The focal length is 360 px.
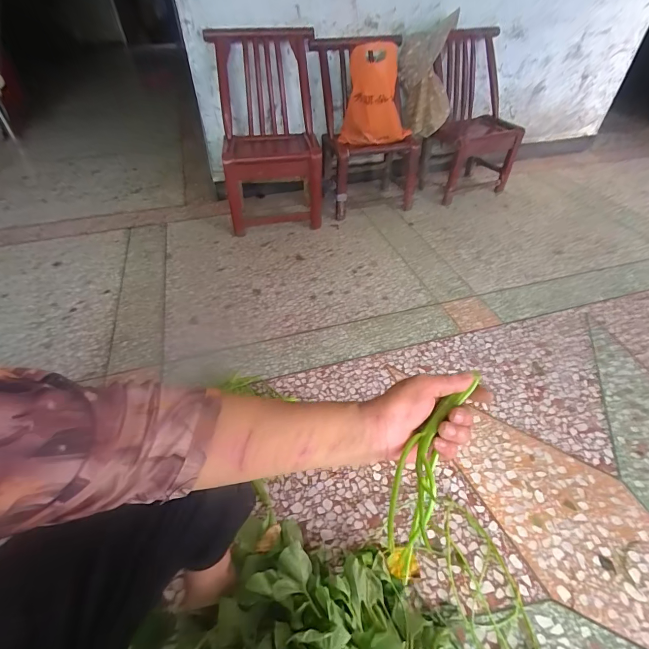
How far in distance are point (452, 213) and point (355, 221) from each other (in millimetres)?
470

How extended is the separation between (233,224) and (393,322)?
35.32 inches

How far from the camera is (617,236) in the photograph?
58.93 inches

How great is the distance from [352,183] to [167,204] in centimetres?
94.1

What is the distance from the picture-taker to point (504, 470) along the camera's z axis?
31.39 inches

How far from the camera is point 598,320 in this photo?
3.754 feet

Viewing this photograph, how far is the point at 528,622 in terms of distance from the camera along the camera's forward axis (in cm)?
61.3

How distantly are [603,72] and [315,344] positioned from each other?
220.9 centimetres

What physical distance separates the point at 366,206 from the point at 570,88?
1357mm

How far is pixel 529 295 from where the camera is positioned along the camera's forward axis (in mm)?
1232

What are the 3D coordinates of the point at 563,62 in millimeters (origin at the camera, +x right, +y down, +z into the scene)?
(1233, -1352, 1838)

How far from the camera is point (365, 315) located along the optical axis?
1.168m

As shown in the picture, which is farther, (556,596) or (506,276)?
(506,276)

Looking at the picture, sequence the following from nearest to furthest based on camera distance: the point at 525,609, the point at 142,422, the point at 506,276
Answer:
the point at 142,422, the point at 525,609, the point at 506,276

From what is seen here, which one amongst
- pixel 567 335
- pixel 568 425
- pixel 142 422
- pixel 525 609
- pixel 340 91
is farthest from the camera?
pixel 340 91

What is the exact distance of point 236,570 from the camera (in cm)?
58.8

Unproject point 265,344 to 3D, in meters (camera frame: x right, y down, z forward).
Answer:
(-0.178, 0.060, 1.081)

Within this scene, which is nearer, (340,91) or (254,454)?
(254,454)

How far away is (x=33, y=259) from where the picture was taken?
55.21 inches

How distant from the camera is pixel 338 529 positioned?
0.717 meters

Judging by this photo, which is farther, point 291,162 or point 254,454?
point 291,162

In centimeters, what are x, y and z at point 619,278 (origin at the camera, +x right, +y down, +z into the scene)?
(108.7, -17.0, 131.5)

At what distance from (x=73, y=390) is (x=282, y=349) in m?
0.802
